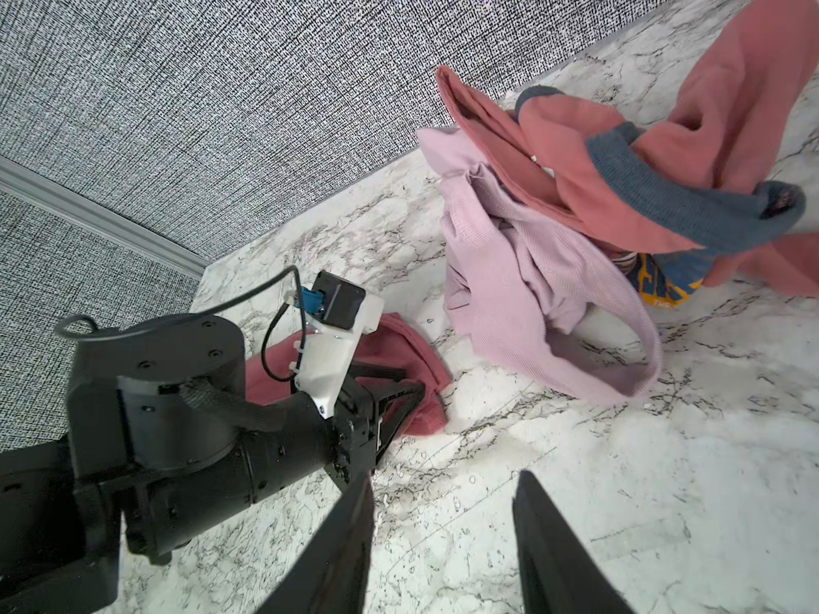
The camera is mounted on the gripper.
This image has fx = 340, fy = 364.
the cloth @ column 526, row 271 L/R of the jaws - Right
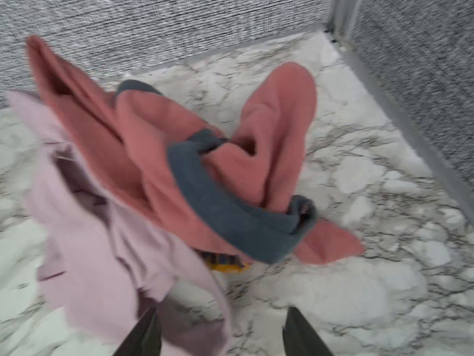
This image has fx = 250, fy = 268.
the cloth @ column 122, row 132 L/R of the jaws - Left
